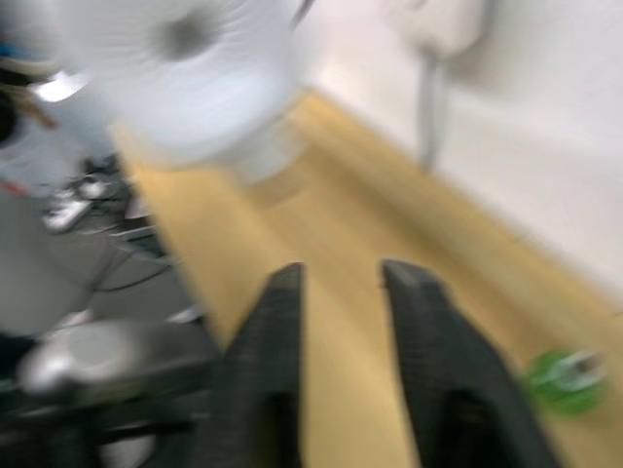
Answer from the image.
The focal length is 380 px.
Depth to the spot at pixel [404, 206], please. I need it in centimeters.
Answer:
41.3
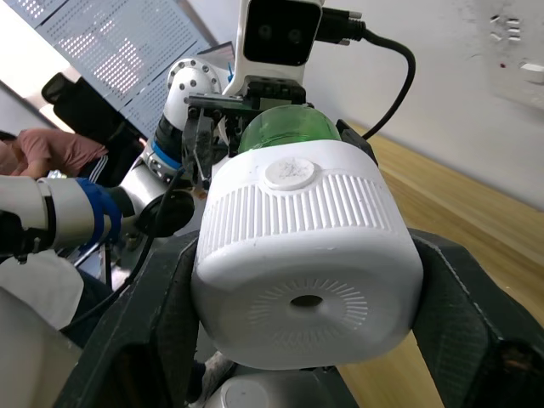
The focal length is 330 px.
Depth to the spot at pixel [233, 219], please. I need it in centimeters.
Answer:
7.6
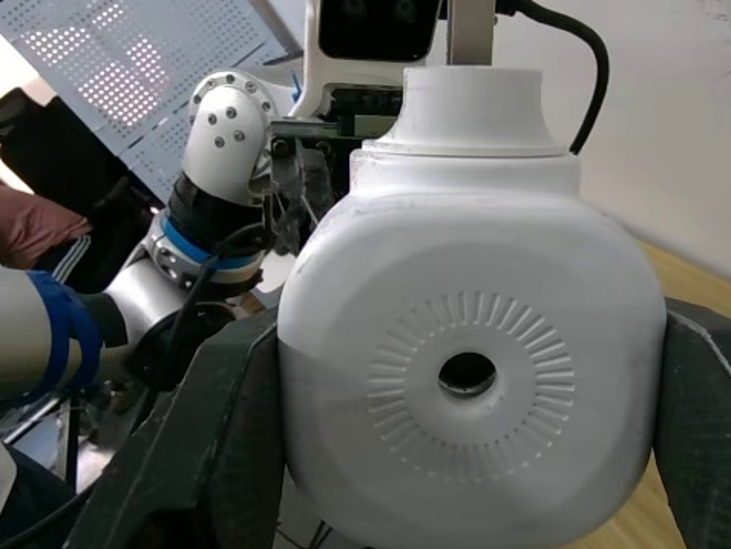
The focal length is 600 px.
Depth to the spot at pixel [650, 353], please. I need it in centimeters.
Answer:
8.3
